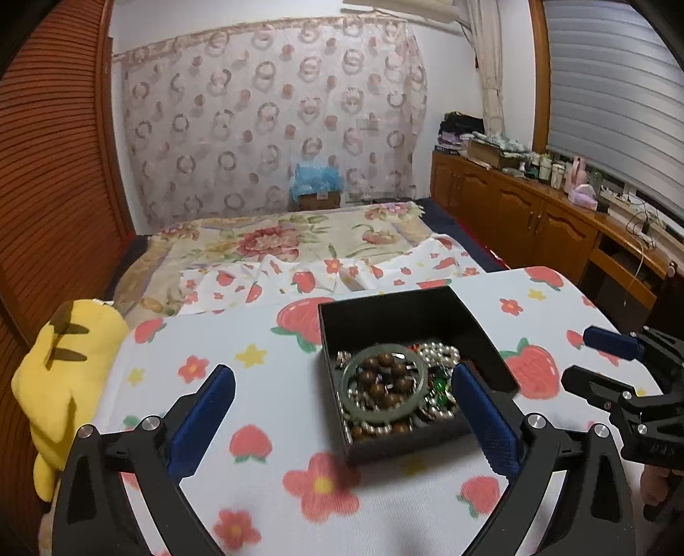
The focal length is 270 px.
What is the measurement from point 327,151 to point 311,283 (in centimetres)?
144.8

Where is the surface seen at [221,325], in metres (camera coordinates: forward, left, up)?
(0.289, 0.140, -0.054)

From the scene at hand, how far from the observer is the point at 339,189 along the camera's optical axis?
1893 millimetres

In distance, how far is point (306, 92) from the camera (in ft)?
5.192

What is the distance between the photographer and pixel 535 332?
10.28 inches

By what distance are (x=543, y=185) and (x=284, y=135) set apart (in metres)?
1.756

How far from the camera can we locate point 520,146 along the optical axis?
51.64 inches

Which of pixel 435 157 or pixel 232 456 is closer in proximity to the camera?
pixel 232 456

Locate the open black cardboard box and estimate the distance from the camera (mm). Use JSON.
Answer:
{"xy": [388, 307], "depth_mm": 242}

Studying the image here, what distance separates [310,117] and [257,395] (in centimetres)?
195.8

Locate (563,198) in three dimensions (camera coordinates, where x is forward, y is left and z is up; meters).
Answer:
(1.019, -1.160, 0.434)

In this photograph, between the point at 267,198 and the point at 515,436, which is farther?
the point at 267,198

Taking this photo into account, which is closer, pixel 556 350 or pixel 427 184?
pixel 556 350

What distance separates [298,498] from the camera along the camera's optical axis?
14.2 cm

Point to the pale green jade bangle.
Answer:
(383, 377)

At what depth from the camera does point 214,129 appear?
1.550 metres

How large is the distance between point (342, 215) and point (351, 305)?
43.01 inches

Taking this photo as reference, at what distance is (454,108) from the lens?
1800 mm

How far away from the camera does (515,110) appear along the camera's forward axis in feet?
4.645
